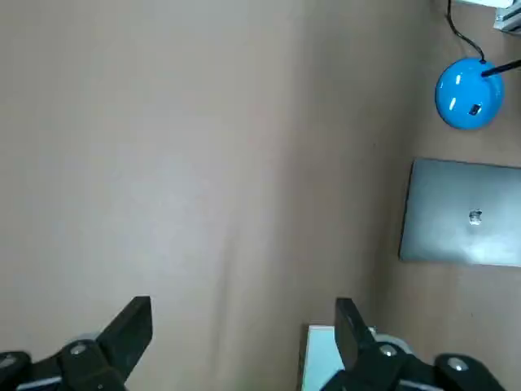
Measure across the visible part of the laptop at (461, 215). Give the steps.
Physical size ≈ 21.6 cm
Opposite edges: (460, 263), (464, 163)
Apparent size = √((464 - 460)² + (263 - 163)²) = 100 px
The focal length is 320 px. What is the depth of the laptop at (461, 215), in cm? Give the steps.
Depth = focal length · physical size / apparent size = 320 · 21.6 / 100 = 69.1 cm
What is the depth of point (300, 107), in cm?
62.3
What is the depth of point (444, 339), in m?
0.70
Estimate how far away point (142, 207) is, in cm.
62.6
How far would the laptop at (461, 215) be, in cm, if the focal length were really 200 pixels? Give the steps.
Depth = focal length · physical size / apparent size = 200 · 21.6 / 100 = 43.2 cm
